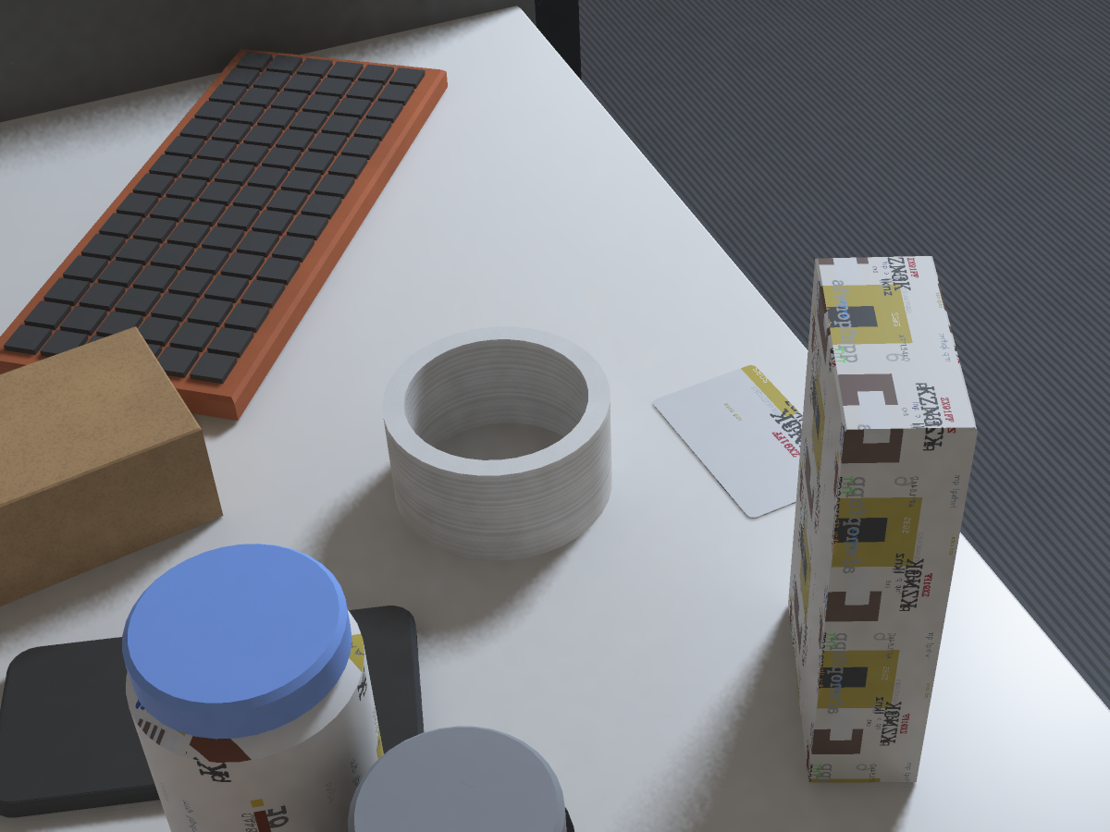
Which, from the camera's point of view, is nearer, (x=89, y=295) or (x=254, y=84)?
(x=89, y=295)

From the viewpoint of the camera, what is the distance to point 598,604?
0.644 meters

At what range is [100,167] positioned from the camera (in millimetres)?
902

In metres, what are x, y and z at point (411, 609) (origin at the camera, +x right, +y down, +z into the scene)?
(-0.057, 0.077, 0.646)

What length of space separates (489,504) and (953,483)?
21.9 cm

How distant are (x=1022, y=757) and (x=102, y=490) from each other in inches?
14.40

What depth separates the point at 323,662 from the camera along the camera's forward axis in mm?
452

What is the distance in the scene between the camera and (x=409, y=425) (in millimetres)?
657

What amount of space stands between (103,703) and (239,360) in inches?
7.64

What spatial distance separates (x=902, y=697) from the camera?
0.543 meters

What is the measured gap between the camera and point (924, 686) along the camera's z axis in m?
0.539

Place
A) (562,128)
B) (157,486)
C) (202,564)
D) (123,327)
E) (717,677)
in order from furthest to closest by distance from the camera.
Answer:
1. (562,128)
2. (123,327)
3. (157,486)
4. (717,677)
5. (202,564)

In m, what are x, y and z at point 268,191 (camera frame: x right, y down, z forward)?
(-0.149, -0.117, 0.846)

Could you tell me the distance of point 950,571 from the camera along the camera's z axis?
503mm

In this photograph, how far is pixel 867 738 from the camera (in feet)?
1.831

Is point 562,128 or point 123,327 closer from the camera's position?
point 123,327

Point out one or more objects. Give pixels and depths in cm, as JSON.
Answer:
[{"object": "card", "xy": [741, 436], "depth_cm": 71.3}, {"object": "jar", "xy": [251, 692], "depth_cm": 44.3}]

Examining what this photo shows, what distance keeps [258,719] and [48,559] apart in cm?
24.4
